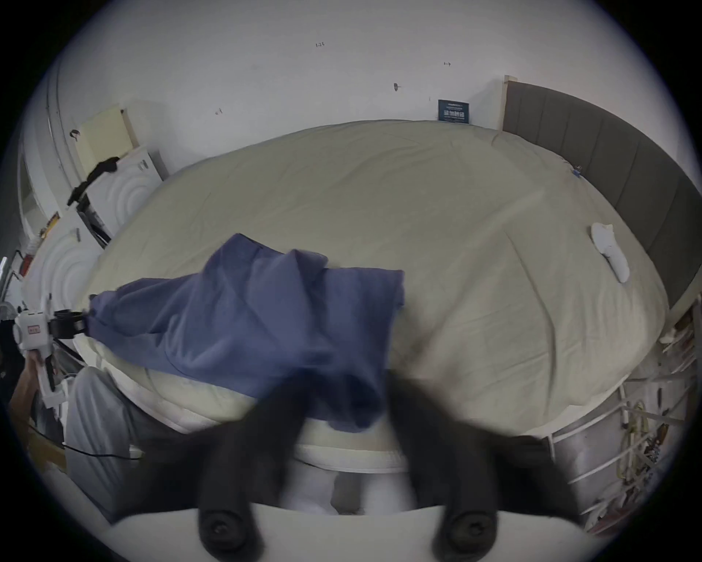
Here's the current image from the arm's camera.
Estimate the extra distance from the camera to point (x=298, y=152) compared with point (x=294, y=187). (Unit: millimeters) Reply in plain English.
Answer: Estimated 165 mm.
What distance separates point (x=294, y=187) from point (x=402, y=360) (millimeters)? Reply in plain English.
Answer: Around 360 mm, point to point.
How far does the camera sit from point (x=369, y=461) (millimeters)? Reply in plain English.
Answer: Its depth is about 118 mm.
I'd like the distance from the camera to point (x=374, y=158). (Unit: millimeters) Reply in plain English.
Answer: 423 mm, roughly.
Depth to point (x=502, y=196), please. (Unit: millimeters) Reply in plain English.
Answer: Roughly 290 mm.
